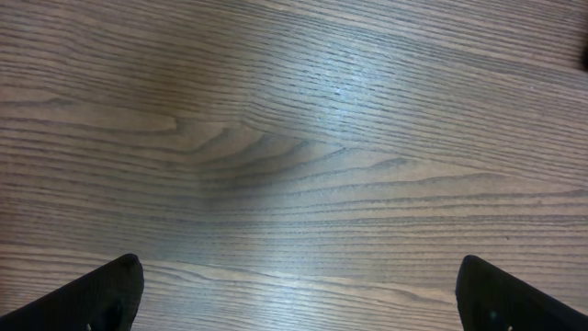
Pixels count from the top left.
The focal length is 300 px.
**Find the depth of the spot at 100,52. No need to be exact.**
About 8in

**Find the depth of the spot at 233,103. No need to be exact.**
About 9in

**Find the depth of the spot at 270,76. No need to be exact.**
About 9in

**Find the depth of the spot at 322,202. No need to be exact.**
About 10in

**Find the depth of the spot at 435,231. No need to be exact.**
About 11in

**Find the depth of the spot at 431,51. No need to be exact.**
About 9in

